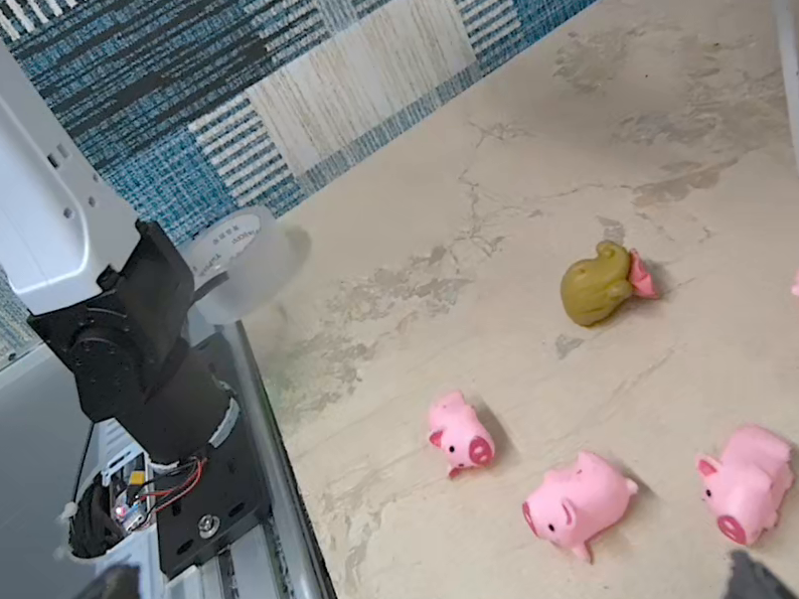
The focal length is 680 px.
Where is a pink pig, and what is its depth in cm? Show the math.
Position in the image: (581, 500)
Edges: (550, 541), (608, 462)
Span in pixels = sqrt((608 - 550)^2 + (541 - 462)^2) = 98 px
Physical span: about 4.1 cm
Distance from the camera = focal length * physical span / span in pixels = 680 * 4.1 / 98 = 28.4 cm
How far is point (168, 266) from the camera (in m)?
0.418
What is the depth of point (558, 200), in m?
0.517
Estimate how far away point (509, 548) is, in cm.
32.6
